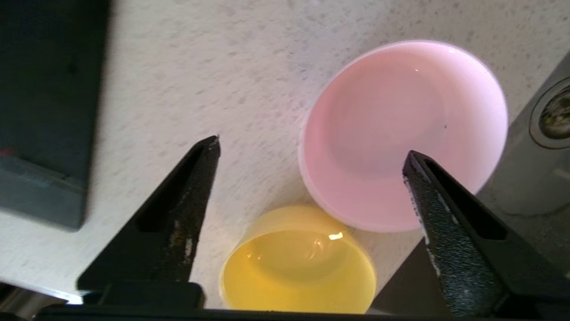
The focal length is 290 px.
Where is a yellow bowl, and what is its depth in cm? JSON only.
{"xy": [297, 269], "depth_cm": 27.2}
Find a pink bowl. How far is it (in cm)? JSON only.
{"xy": [414, 98], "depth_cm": 21.3}
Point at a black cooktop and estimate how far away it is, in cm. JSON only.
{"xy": [52, 29], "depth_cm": 19.2}
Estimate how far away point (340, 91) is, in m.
0.212
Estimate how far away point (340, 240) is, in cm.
25.9
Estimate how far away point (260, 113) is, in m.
0.219
